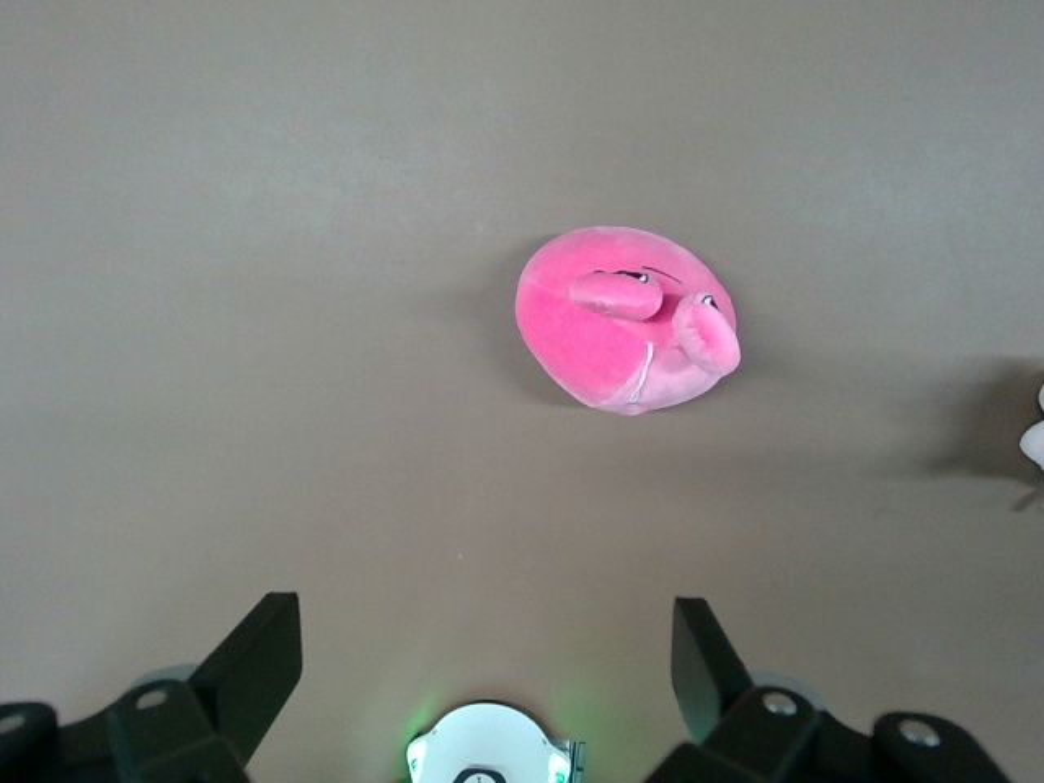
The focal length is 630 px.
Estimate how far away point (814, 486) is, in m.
0.621
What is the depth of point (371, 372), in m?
0.633
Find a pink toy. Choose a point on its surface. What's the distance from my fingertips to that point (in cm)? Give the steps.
Where the fingertips would meet: at (487, 637), depth ≈ 16.4 cm
Pink toy: at (625, 317), depth ≈ 43.6 cm
Forward = object depth − fingertip depth = 43.6 − 16.4 = 27.2 cm
Right of the fingertips ≈ 7.8 cm
Down from the fingertips ≈ -11.8 cm
Total distance = √(forward² + right² + down²) = √(27.2² + 7.8² + (-11.8)²) = 30.7 cm
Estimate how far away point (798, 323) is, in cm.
59.4
